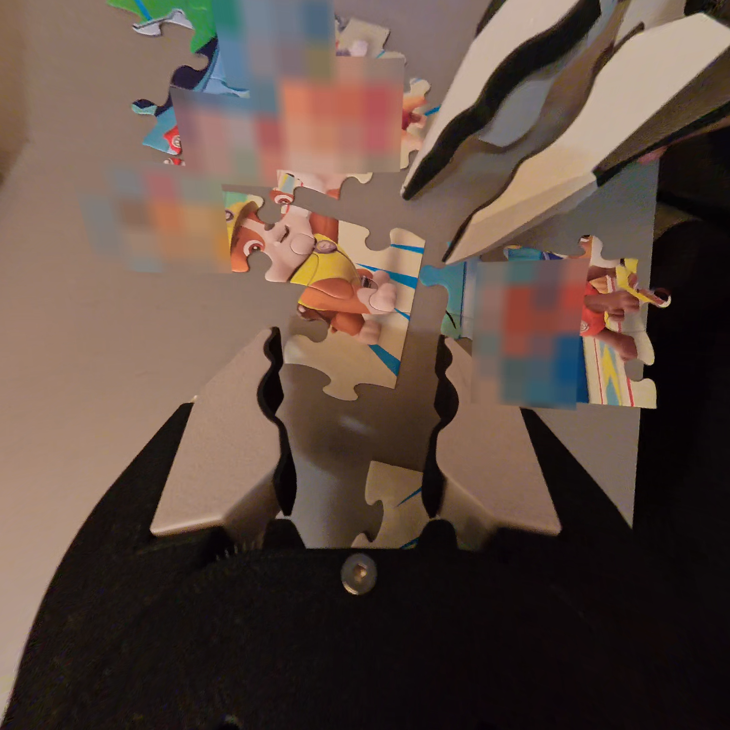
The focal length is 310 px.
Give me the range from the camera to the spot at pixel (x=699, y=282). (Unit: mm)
214mm from the camera.
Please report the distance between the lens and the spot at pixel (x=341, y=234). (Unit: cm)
It's about 17.5cm away.
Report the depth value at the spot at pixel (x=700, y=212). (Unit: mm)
Close to 277mm.
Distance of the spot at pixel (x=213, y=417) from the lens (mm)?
It's about 86mm away.
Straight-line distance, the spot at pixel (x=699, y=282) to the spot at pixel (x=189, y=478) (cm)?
I'd say 32.1cm.
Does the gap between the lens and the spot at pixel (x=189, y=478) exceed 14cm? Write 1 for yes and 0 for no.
0
